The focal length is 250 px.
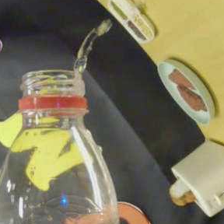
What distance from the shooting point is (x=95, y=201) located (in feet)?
0.314

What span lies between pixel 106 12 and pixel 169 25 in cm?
41.5

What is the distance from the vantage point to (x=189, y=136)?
843mm

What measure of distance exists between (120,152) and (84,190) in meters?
0.786

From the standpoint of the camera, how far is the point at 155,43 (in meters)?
0.647

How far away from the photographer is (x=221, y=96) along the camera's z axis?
1.655ft

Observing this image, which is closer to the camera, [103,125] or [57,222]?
[57,222]

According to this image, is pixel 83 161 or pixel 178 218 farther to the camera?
pixel 178 218

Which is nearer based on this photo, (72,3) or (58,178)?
(58,178)

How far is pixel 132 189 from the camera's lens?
0.883m

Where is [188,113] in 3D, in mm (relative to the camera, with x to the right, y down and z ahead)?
(207, -1, 667)

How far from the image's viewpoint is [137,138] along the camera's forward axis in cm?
85.8

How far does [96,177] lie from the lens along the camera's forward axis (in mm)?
100

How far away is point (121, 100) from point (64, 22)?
0.376m

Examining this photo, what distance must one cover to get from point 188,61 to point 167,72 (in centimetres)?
10.2

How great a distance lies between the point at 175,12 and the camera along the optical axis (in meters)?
0.428

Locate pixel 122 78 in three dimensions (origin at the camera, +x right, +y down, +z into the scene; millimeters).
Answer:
(38, -126, 845)

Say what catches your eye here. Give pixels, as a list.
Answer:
- thin clear stream [90,39]
- clear plastic bottle [54,205]
